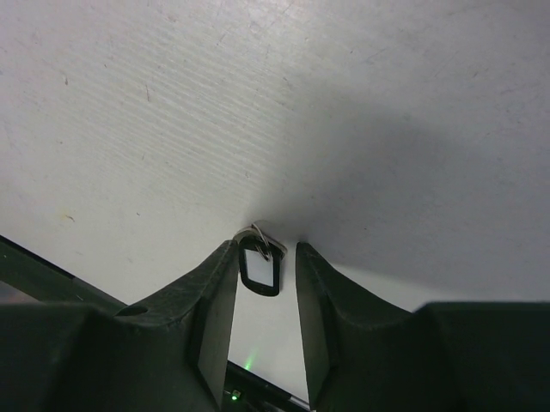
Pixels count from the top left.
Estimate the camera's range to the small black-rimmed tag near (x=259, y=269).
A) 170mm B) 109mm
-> A
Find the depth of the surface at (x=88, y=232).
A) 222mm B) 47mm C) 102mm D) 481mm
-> A
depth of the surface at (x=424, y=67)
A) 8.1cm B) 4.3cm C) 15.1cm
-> A
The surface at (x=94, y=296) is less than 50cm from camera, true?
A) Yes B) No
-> A
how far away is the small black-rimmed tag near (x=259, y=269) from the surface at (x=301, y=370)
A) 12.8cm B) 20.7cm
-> A
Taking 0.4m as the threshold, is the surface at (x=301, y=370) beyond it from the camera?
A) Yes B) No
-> B
